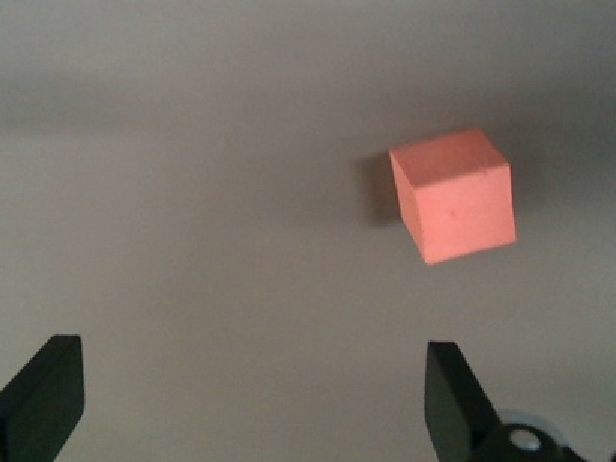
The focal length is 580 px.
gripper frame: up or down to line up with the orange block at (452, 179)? Up.
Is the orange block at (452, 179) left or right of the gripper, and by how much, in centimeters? Right by 10.8 cm.
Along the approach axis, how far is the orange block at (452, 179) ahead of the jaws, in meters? 0.192 m.
